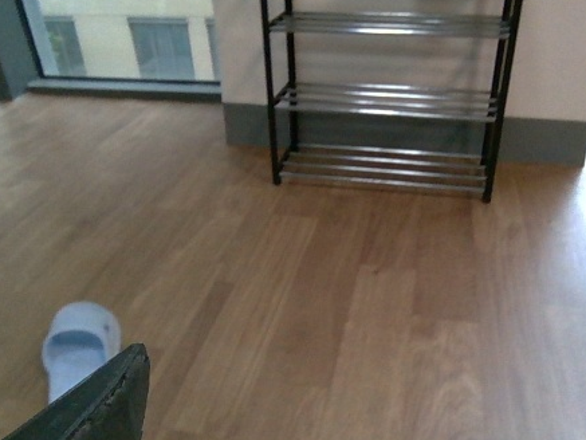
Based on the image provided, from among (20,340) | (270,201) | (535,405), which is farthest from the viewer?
(270,201)

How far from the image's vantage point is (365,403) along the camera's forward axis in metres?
0.699

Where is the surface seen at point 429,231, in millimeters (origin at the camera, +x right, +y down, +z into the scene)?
(275, 23, 1058)

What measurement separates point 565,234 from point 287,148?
2.360 ft

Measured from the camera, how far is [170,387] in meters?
0.749

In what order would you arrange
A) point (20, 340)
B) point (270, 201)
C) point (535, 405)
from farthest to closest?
point (270, 201)
point (20, 340)
point (535, 405)

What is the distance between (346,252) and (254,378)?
13.58 inches

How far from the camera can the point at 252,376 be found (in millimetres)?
755

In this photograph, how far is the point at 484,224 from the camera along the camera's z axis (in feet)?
3.519

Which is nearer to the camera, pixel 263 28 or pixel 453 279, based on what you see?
pixel 453 279

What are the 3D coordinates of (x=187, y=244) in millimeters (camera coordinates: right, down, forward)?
(-206, 50, 1062)

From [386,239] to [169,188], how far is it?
1.769 ft

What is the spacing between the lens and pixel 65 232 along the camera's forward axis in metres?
1.122

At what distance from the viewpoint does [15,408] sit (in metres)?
0.727

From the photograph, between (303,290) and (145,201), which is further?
(145,201)

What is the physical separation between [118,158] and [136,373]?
55.92 inches

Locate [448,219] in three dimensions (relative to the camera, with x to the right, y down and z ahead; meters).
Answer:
(0.325, -0.001, 1.097)

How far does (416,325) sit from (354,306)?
0.349 feet

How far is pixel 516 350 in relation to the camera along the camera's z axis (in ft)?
2.487

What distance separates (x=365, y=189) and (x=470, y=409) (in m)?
0.642

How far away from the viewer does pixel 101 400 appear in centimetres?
8.1

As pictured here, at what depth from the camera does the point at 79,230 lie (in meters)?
1.125

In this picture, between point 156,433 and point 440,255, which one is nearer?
point 156,433
